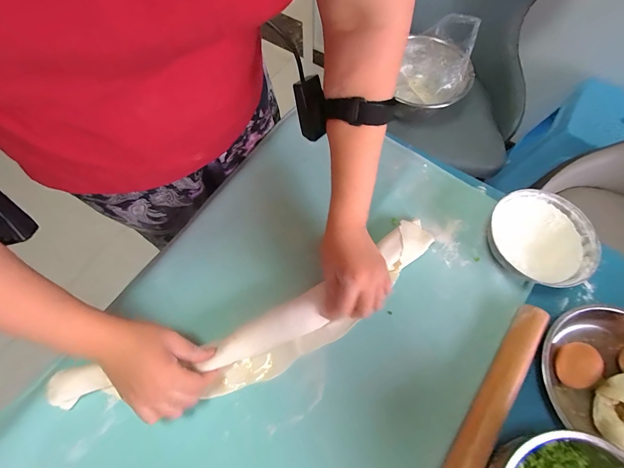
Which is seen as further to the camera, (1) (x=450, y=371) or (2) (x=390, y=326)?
(2) (x=390, y=326)

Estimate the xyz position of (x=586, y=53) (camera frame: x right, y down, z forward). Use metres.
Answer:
(0.855, -0.563, 0.950)

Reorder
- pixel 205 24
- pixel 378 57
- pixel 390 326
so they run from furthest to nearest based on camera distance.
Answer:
pixel 390 326 > pixel 378 57 > pixel 205 24

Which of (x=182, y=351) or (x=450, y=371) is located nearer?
(x=182, y=351)

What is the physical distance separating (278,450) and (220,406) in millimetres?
88

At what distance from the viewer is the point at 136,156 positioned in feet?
1.135

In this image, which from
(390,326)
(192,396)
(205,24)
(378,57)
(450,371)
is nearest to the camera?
(205,24)

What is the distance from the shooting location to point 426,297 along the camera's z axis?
449mm

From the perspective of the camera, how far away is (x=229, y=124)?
1.352 feet

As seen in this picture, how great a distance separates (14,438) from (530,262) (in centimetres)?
69.7

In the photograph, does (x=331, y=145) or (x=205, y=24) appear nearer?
(x=205, y=24)

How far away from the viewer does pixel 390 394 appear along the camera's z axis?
0.412 metres

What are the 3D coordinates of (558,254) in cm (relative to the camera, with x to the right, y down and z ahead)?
(34.7, 2.9, 42.9)

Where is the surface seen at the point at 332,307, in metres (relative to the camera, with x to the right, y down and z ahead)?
(0.026, 0.091, 0.380)

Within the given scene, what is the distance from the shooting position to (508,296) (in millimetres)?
427

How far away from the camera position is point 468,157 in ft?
3.025

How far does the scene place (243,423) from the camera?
0.376 meters

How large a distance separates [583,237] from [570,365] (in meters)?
0.178

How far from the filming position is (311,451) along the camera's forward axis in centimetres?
38.1

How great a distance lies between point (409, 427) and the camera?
38.8 cm

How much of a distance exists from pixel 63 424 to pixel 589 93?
147.3cm

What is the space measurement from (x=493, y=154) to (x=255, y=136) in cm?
72.1

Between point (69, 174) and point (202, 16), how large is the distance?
0.264m
